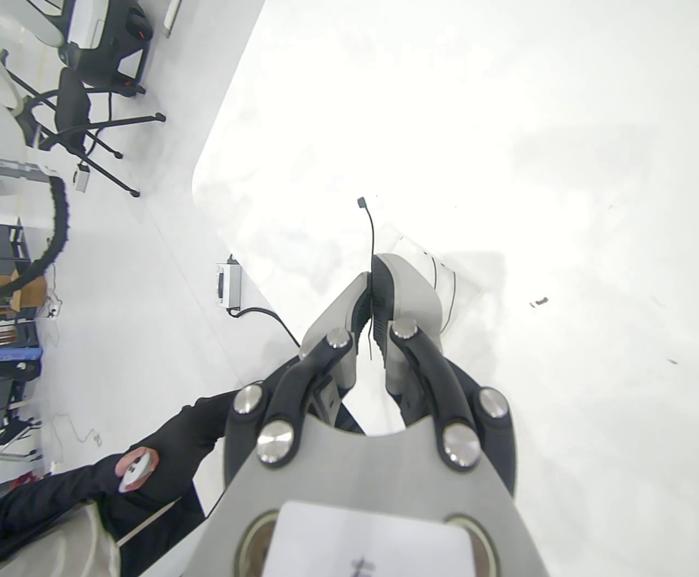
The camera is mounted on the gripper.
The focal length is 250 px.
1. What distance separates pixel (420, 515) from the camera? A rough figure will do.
5 centimeters
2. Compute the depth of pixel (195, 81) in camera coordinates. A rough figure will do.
162 centimeters
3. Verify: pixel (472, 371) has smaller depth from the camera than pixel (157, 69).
yes
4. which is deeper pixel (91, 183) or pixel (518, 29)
pixel (91, 183)
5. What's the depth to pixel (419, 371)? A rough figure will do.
8 centimeters
